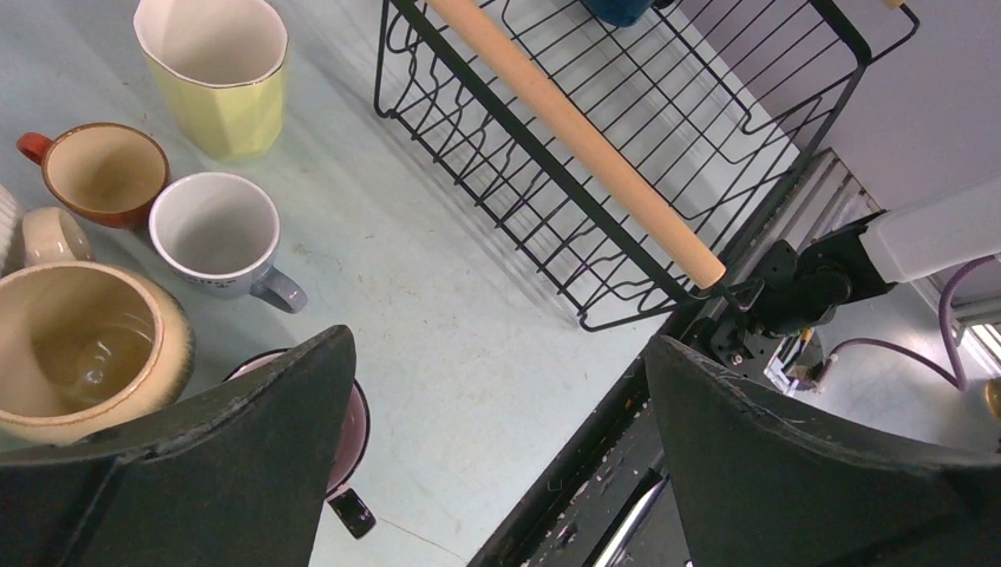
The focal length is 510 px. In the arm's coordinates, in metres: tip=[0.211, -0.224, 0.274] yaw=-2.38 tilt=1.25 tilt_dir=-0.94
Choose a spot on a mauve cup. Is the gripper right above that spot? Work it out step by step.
Mauve cup: pixel (345, 502)
Where the gripper would land: (372, 420)
Offset right in the image ≈ -0.021 m
Offset up in the image ≈ -0.053 m
Image right, in the arm's axes = (cos(yaw), sin(yaw)) = (cos(-2.38), sin(-2.38)) = (-0.724, -0.690)
Image up, in the arm's axes = (-sin(yaw), cos(yaw)) = (0.690, -0.724)
Move = offset right · image right + offset up · image up = -0.021 · (-0.724, -0.690) + (-0.053) · (0.690, -0.724) = (-0.021, 0.053) m
Goal = tip + move = (0.211, -0.224) + (-0.021, 0.053) = (0.190, -0.171) m
Distance to move = √((-0.021)² + 0.053²) = 0.057 m
Lined up (within 0.02 m)? 0.057 ≥ 0.02, so no
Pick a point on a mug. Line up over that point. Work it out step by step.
Mug: pixel (214, 41)
Where the gripper would land: (372, 420)
Offset right in the image ≈ -0.137 m
Offset up in the image ≈ 0.237 m
Image right, in the arm's axes = (cos(yaw), sin(yaw)) = (cos(-2.38), sin(-2.38)) = (-0.724, -0.690)
Image up, in the arm's axes = (-sin(yaw), cos(yaw)) = (0.690, -0.724)
Move = offset right · image right + offset up · image up = -0.137 · (-0.724, -0.690) + 0.237 · (0.690, -0.724) = (0.263, -0.077) m
Goal = tip + move = (0.211, -0.224) + (0.263, -0.077) = (0.474, -0.301) m
Distance to move = √(0.263² + (-0.077)²) = 0.274 m
Already lined up (within 0.02 m)? 0.274 ≥ 0.02, so no
